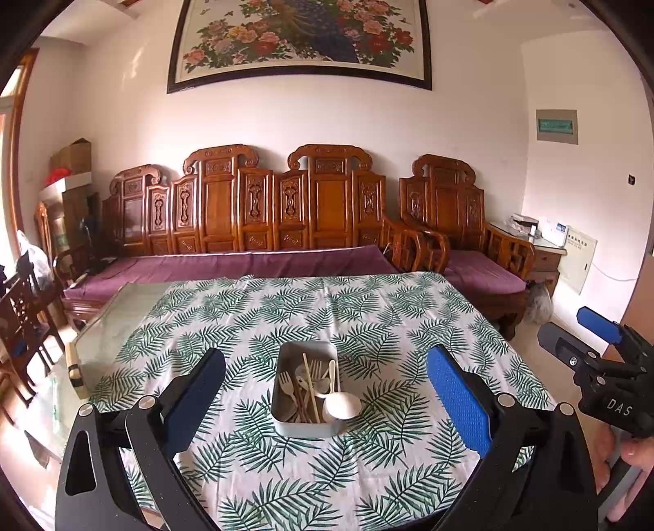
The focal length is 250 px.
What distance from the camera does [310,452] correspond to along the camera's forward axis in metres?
0.349

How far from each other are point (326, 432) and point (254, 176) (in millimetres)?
1439

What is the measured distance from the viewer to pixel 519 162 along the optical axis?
4.905 ft

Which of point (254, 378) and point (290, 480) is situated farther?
point (254, 378)

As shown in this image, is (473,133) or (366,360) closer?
(366,360)

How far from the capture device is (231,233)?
58.06 inches

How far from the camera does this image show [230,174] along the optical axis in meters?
1.387

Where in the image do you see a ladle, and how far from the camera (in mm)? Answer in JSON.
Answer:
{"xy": [342, 405], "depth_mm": 372}

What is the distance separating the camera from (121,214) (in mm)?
1350

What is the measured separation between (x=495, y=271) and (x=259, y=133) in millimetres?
1670

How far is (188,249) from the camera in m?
1.465

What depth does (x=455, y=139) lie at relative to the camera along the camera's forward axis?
1.425 meters

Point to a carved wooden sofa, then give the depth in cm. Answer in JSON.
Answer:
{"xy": [254, 213], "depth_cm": 146.2}

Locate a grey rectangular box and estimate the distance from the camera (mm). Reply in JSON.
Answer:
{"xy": [286, 425], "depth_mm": 354}

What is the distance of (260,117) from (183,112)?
0.563 metres

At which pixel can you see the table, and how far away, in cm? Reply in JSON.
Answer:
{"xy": [368, 319], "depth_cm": 70.5}

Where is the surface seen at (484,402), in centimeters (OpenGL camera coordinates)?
(5.6, -4.5, -6.9)

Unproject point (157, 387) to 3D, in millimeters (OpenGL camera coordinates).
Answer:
(-377, -244, -426)

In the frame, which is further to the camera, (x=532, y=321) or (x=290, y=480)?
(x=532, y=321)

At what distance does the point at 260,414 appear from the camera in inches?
16.31

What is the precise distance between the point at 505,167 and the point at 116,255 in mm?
3108
